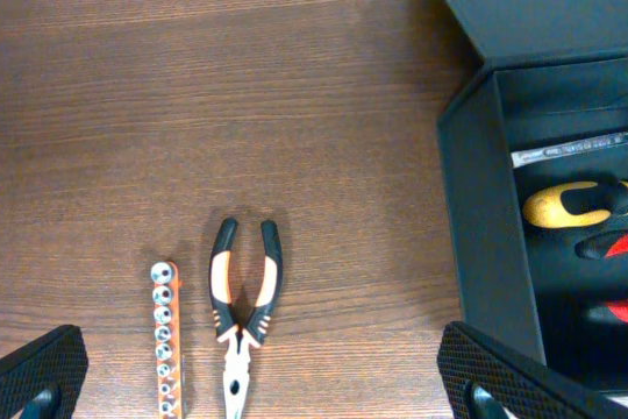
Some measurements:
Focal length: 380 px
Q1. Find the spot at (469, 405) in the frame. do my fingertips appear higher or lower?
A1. Higher.

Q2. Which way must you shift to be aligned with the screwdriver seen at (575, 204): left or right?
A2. Right.

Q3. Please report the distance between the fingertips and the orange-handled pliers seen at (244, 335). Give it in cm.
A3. 18.4 cm.

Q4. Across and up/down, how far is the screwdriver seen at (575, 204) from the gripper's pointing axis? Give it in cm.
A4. Right: 20.8 cm, down: 3.4 cm.

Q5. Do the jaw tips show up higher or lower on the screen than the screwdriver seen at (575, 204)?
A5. Lower.

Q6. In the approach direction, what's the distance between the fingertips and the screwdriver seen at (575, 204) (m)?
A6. 0.155 m.

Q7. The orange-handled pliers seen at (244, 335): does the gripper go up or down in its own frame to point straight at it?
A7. Down.

